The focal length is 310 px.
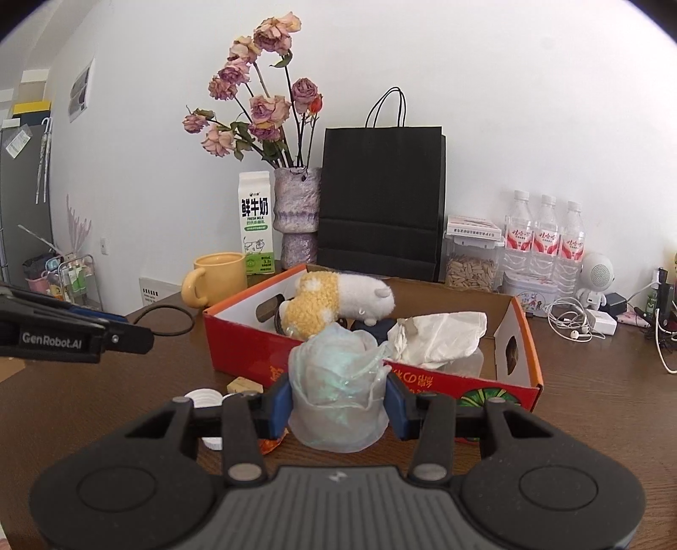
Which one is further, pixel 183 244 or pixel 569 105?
pixel 183 244

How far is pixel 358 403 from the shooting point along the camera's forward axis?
12.0cm

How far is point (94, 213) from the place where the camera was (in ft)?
4.18

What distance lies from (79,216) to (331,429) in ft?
6.94

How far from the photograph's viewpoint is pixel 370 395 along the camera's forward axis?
4.75 inches

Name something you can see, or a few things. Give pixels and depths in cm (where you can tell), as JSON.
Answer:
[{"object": "small tan block", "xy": [243, 386]}, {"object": "crumpled clear plastic bag", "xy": [338, 380]}, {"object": "seed jar", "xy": [471, 262], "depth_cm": 54.6}]

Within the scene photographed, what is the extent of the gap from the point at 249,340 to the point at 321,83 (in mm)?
685

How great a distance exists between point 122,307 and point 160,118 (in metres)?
0.98

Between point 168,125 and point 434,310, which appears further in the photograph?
point 168,125

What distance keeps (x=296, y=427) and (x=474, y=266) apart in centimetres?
51.1

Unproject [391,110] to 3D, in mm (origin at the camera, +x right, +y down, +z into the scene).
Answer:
(116, -437, 600)

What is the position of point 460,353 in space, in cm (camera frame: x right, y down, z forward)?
(10.0, 4.0, 24.7)

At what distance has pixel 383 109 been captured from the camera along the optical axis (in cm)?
60.6

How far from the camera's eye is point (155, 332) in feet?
1.35

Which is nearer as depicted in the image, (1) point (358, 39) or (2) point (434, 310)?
(2) point (434, 310)

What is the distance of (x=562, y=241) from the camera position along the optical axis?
1.678ft

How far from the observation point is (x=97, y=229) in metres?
1.30

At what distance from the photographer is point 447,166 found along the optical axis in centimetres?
60.5
